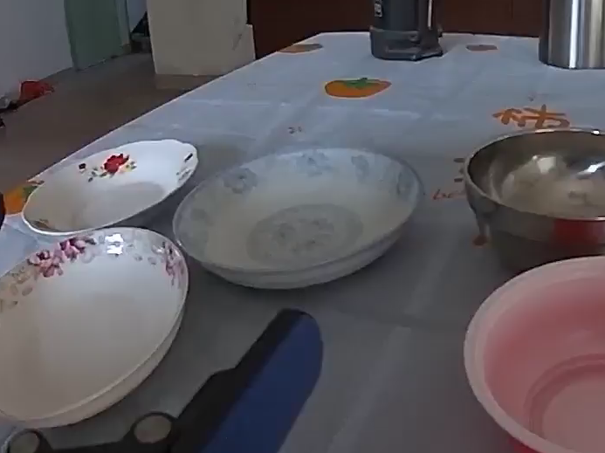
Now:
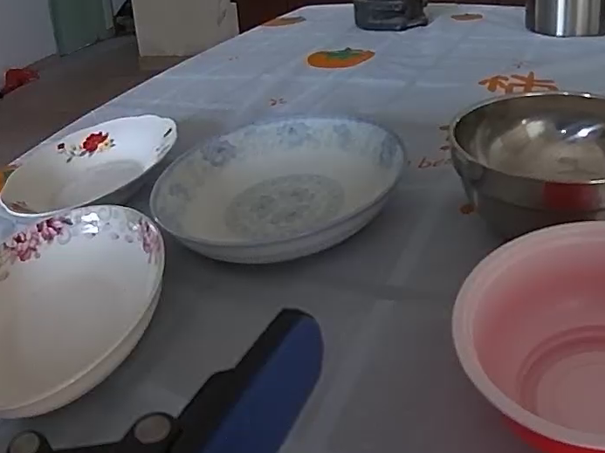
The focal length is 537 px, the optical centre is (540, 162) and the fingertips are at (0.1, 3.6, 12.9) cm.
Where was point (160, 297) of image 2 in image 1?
[183, 319]
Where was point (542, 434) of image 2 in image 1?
out of view
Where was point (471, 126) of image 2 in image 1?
[484, 161]
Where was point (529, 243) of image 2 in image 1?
[539, 276]
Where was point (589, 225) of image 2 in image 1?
[596, 260]
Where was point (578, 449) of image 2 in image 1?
out of view
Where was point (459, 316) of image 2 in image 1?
[471, 344]
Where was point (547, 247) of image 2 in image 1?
[556, 281]
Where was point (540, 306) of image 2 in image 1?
[548, 336]
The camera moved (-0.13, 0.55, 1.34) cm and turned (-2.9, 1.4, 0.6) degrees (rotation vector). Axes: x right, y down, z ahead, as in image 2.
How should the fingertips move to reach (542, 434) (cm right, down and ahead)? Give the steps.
Same point in image 1: out of view, so can't triangulate
Estimated depth ~ 14.0 cm
Right of the camera ~ 0.1 cm
Down from the camera ~ 7.8 cm
Offset = (right, down, depth) - fingertips = (0.1, 7.8, 14.0) - (0.1, 3.6, 12.9) = (0.0, 4.2, 1.1) cm
Between the fingers? no
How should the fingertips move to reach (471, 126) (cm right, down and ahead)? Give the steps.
Same point in image 1: (484, 161)
Lens distortion: small
With the camera's turn undone = (484, 161) rotated by (2.9, -1.4, -0.6) degrees = (470, 134)
Disparity in y = 134 - 126 = 8 px, too small to triangulate
Estimated depth ~ 32.5 cm
Right of the camera = (x - centre x) * depth / focal length = (471 - 540) * 32.5 / 537 = -4.2 cm
Down from the camera = (y - centre y) * depth / focal length = (126 - 162) * 32.5 / 537 = -2.2 cm
Offset = (right, down, depth) - fingertips = (-4.2, -2.2, 32.5) - (0.1, 3.6, 12.9) = (-4.3, -5.8, 19.6) cm
Between the fingers? no
